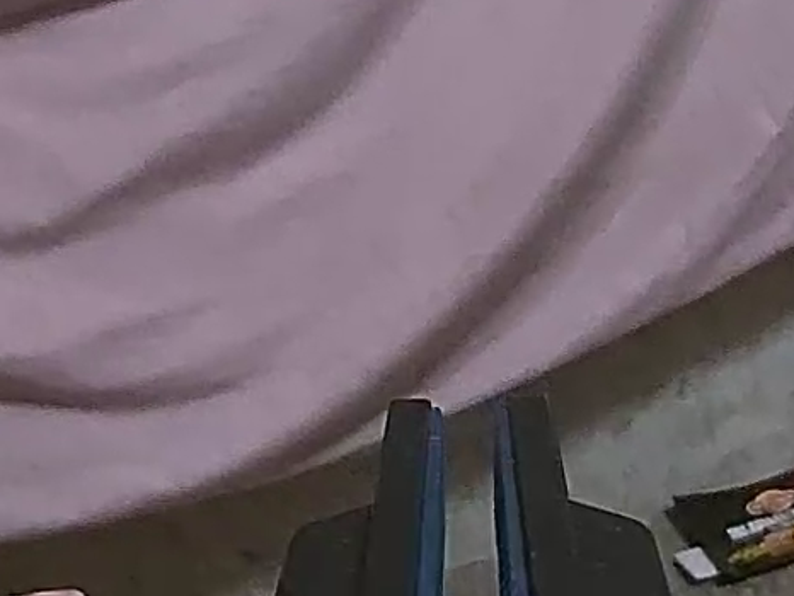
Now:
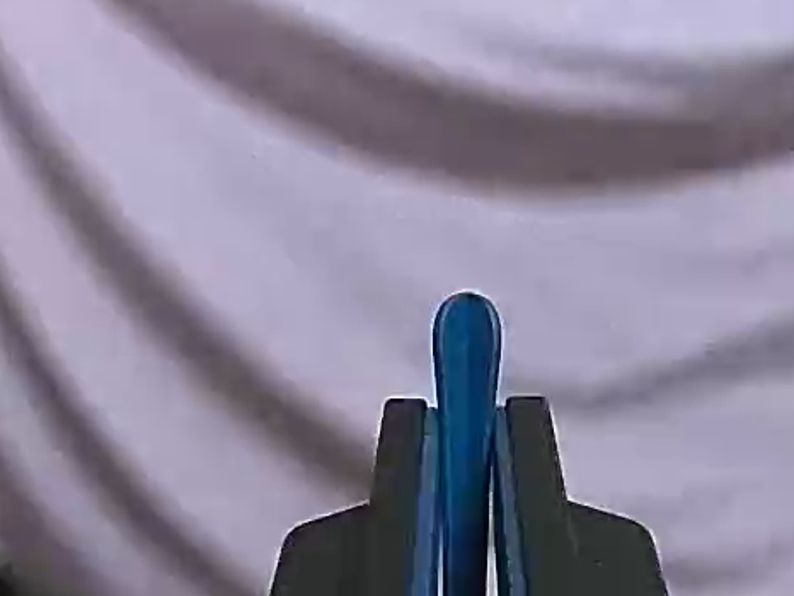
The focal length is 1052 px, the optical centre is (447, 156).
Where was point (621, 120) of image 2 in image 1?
out of view
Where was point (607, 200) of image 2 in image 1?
[26, 40]
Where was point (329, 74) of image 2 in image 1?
out of view
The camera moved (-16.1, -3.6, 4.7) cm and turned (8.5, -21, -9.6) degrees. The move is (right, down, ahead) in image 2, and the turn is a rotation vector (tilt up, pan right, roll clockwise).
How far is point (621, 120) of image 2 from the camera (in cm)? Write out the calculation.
Same point in image 1: out of view, so can't triangulate
Estimated depth: about 87.9 cm
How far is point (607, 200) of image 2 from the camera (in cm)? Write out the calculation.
Same point in image 1: (26, 40)
Lens distortion: too large to triangulate
Estimated depth: about 90.0 cm
